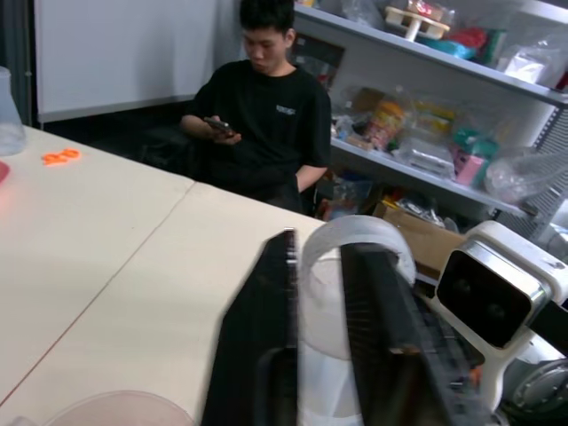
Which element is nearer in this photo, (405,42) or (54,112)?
(54,112)

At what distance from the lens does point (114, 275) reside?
0.42 meters

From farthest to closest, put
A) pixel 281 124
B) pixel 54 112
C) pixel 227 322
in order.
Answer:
1. pixel 281 124
2. pixel 54 112
3. pixel 227 322

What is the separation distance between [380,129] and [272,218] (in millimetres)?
1133

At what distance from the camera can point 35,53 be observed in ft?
2.79

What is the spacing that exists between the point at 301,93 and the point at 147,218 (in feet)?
2.69

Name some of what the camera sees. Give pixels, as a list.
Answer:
- white plunger (325, 324)
- seated person (265, 116)

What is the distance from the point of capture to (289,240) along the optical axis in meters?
0.09

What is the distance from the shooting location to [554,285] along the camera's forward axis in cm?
14.4

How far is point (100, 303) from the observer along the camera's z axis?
38.1 cm

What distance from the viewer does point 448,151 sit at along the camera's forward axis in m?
1.59

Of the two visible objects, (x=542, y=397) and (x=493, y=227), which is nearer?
(x=493, y=227)

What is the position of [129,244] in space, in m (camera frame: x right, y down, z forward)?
(-0.212, 0.042, 0.479)

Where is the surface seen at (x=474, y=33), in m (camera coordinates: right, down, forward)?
(0.769, -0.728, 1.395)

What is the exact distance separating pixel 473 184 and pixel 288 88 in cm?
95.4

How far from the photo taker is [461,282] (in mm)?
167

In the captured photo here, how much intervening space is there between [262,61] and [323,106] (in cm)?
25.5

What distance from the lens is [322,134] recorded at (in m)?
1.22
